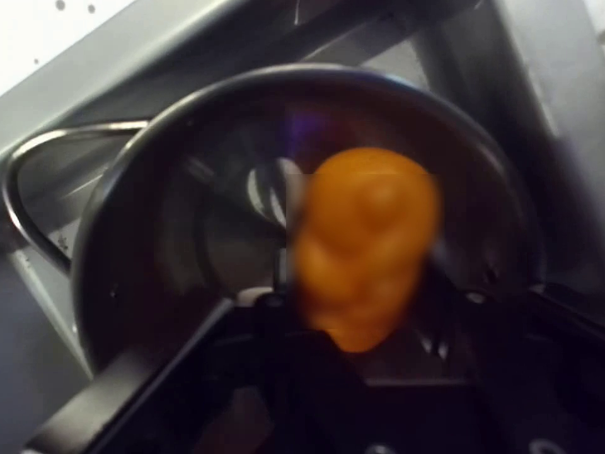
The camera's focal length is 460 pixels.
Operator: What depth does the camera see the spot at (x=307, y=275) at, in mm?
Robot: 136 mm
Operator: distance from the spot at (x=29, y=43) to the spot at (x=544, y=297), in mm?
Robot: 155 mm
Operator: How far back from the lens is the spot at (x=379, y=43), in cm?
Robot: 16.2 cm
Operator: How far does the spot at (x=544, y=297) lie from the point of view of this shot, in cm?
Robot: 12.4 cm
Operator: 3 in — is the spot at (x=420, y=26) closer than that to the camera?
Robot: No
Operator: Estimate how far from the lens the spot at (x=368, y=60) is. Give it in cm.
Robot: 16.4 cm
